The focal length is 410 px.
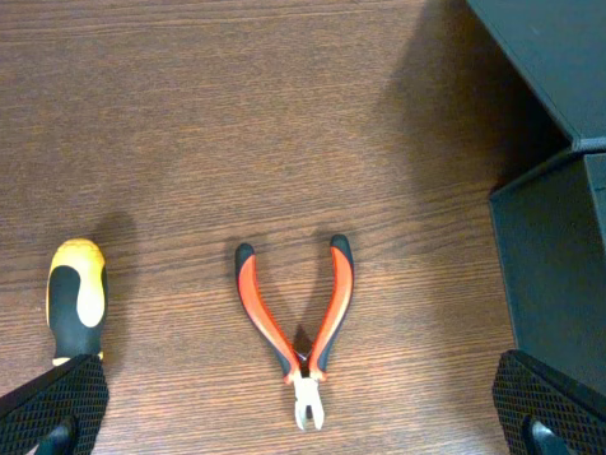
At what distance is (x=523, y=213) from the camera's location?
0.756ft

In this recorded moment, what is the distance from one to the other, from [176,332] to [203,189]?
8.7 centimetres

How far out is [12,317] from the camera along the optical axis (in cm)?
23.9

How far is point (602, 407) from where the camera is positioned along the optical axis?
66 mm

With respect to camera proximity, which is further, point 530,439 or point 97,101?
point 97,101

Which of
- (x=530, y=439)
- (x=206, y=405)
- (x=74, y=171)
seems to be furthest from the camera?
(x=74, y=171)

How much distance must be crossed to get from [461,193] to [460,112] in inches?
2.15

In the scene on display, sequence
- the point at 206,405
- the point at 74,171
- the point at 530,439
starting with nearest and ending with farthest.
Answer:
the point at 530,439
the point at 206,405
the point at 74,171

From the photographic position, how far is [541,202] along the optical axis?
214 millimetres

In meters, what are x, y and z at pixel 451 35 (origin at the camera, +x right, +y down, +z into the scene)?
(0.101, -0.132, 0.282)

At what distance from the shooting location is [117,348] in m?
0.238

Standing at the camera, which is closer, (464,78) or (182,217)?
(182,217)

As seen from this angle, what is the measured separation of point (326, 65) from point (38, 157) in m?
0.193

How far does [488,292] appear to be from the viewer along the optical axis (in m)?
0.250

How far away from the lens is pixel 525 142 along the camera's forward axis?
0.269m

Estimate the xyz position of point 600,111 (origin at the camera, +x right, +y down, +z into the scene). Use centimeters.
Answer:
(14.0, -5.5, 19.3)

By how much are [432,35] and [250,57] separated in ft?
0.410

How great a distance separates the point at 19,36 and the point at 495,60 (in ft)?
1.048

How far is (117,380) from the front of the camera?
235mm

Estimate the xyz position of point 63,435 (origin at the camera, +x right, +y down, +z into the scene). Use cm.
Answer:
(-4.8, 4.1, 8.1)

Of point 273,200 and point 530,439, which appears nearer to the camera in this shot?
point 530,439

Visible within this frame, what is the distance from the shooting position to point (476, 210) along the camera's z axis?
25.9cm

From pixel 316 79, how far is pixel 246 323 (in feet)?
0.531
